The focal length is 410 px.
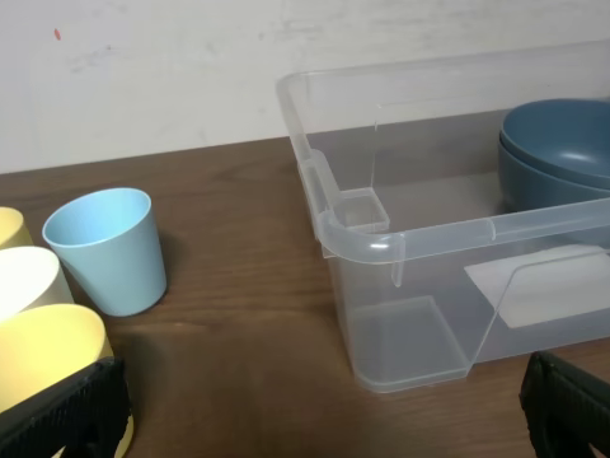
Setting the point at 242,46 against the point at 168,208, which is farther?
the point at 242,46

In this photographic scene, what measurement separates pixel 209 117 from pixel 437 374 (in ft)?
1.502

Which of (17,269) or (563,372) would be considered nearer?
(563,372)

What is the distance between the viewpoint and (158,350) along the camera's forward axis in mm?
310

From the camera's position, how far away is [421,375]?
0.260 metres

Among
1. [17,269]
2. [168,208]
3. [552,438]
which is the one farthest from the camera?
[168,208]

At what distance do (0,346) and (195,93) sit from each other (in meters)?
0.411

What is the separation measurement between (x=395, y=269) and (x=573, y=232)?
88 millimetres

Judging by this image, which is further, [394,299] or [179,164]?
[179,164]

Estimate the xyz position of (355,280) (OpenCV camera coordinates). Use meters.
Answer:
(0.025, 0.026, 0.207)

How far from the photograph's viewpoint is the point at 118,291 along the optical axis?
31.8 centimetres

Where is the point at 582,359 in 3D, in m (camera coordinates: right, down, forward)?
(0.187, 0.088, 0.269)

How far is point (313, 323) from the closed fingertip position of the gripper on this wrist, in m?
0.228

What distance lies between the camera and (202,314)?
0.337 meters

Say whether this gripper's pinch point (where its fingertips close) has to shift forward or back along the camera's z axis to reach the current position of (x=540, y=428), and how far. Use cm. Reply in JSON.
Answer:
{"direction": "back", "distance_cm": 2.2}

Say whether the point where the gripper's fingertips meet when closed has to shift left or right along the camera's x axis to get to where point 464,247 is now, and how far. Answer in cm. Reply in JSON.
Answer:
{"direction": "right", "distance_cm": 6.9}

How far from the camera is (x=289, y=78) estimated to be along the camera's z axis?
37.6 centimetres

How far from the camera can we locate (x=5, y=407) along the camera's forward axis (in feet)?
0.761

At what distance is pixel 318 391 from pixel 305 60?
0.434 metres

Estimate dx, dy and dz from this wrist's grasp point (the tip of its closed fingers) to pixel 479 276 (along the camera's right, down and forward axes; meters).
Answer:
(0.086, -0.010, 0.109)

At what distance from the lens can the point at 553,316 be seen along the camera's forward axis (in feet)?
0.805

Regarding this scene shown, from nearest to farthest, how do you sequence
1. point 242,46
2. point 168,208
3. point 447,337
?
point 447,337 → point 168,208 → point 242,46

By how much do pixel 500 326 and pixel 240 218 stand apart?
28.4cm

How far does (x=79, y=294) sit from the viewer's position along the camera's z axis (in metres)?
0.356

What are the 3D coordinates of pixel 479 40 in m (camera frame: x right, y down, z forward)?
(0.244, -0.263, 0.566)

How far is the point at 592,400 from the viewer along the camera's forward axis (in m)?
0.067

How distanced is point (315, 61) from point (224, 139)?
16.8 centimetres
